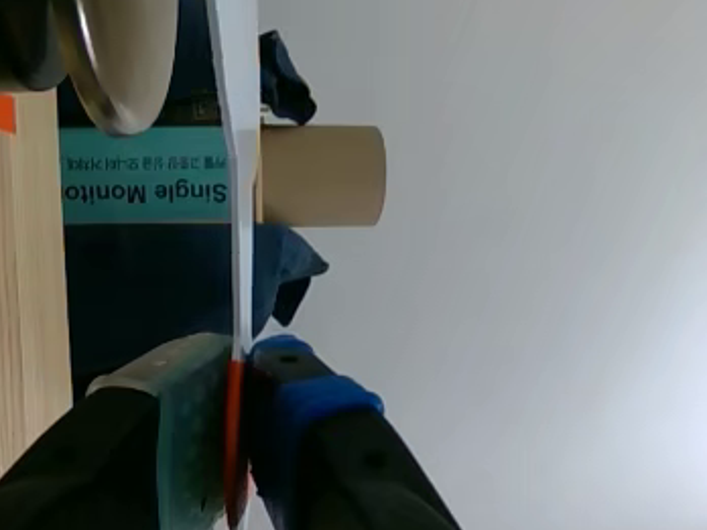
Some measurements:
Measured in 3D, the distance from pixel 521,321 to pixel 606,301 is 0.14 m.
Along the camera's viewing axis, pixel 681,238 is 1.24 m out.
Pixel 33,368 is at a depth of 0.43 m.
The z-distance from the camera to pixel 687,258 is 1.27 m.
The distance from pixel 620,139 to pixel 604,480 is 0.93 m.
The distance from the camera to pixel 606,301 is 1.34 m.
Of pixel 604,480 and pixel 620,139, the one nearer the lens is pixel 620,139.
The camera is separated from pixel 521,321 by 1.37 m.
